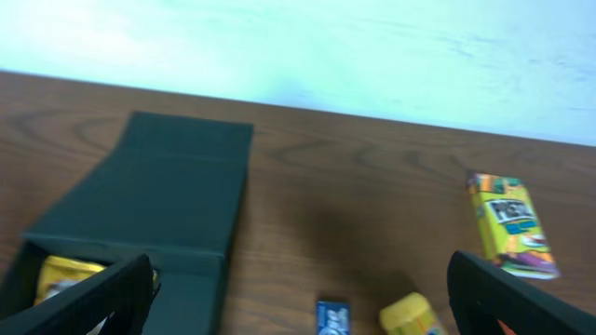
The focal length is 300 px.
**Given 24 centimetres, is the small blue packet at (333, 317) nearer the camera than that? Answer yes or no.**
no

**Measure the straight-line distance from the spot at (300, 97) to the small blue packet at (333, 317).**
roughly 36.7 centimetres

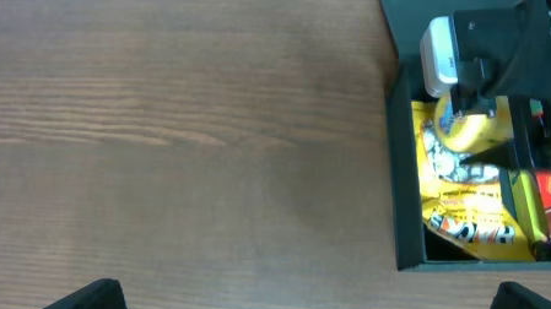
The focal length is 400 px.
**Given 50 centimetres, is the container at (404, 193) nearer the camera than that? Answer yes or no.**
yes

**Measure the straight-line distance from the container at (404, 193) to the spot at (124, 25).**
roughly 37.6 centimetres

